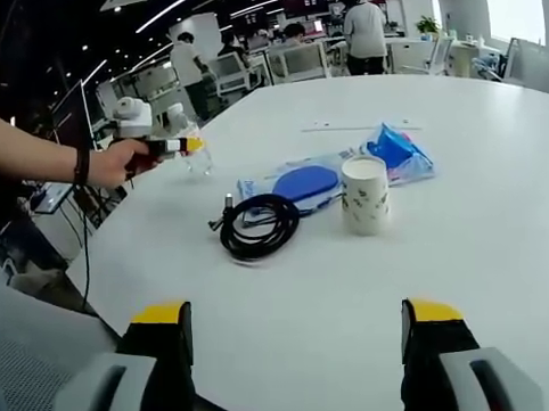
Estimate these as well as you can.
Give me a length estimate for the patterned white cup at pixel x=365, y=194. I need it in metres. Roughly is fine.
My estimate is 0.10 meters.
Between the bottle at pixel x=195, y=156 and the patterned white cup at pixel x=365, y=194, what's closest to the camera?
The patterned white cup is closest.
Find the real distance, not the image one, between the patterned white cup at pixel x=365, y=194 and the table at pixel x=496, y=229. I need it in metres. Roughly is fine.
Roughly 0.19 meters in a straight line.
